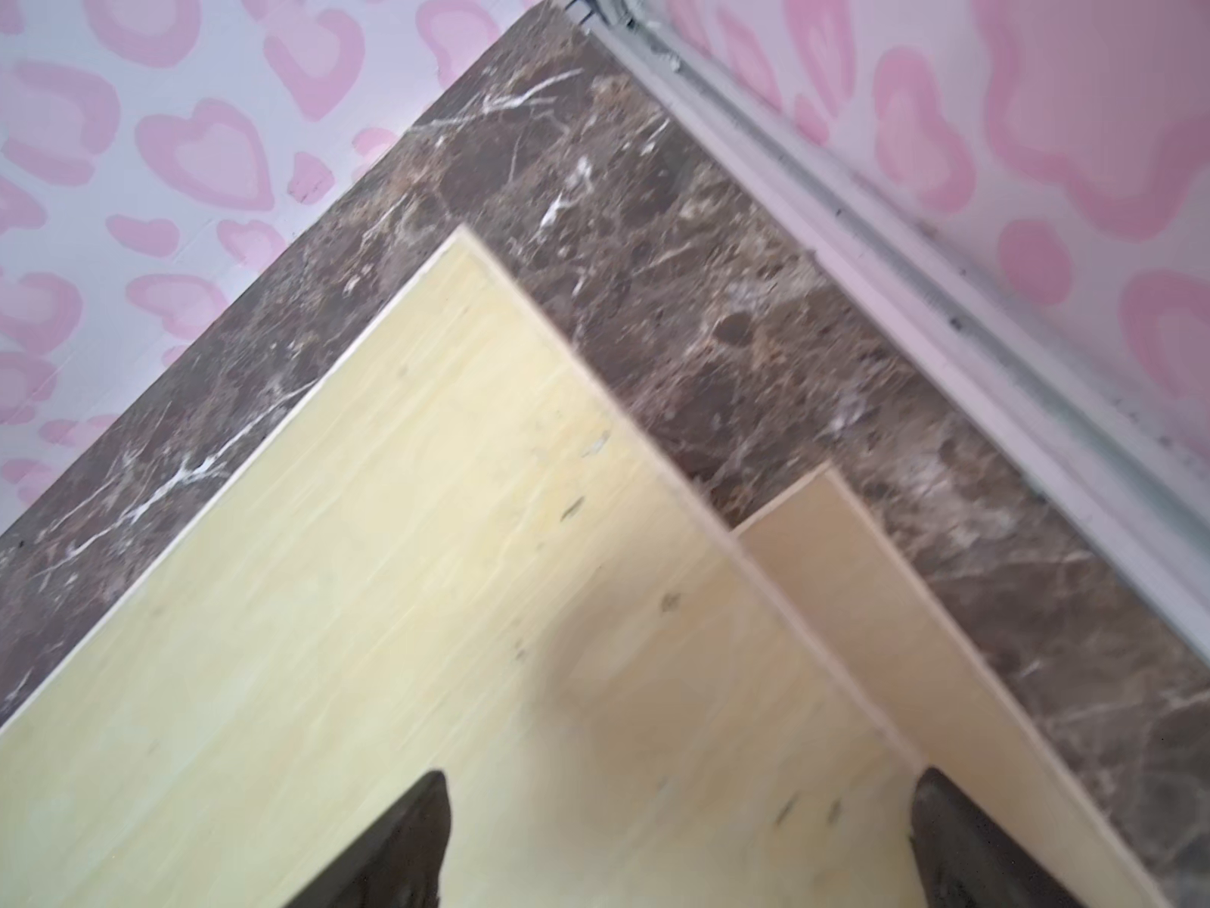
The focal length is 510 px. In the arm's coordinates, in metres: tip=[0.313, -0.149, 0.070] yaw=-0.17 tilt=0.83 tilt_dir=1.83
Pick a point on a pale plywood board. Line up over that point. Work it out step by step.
Pale plywood board: pixel (814, 540)
Where the gripper would land: (773, 692)
Offset right in the picture ~ 0.016 m
Offset up in the picture ~ 0.043 m
Picture right, in the arm's axes = (cos(yaw), sin(yaw)) = (cos(-0.17), sin(-0.17)) = (0.986, -0.169)
Picture up, in the arm's axes = (-sin(yaw), cos(yaw)) = (0.169, 0.986)
Move = offset right * picture right + offset up * picture up = 0.016 * (0.986, -0.169) + 0.043 * (0.169, 0.986) = (0.023, 0.040) m
Target = tip + move = (0.313, -0.149) + (0.023, 0.040) = (0.336, -0.109) m
Length of the move = sqrt(0.023**2 + 0.040**2) = 0.046 m
Lined up already (within 0.02 m)? 0.046 >= 0.02, so no
